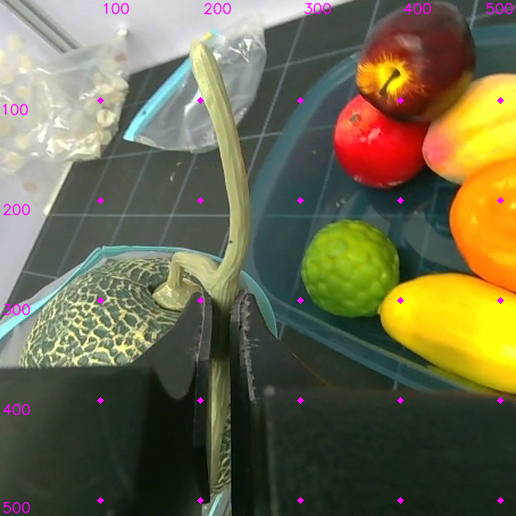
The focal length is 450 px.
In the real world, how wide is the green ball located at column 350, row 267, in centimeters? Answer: 6.7cm.
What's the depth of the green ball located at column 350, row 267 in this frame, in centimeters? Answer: 31.2cm.
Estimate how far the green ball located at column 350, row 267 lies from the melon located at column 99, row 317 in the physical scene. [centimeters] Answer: 19.4cm.
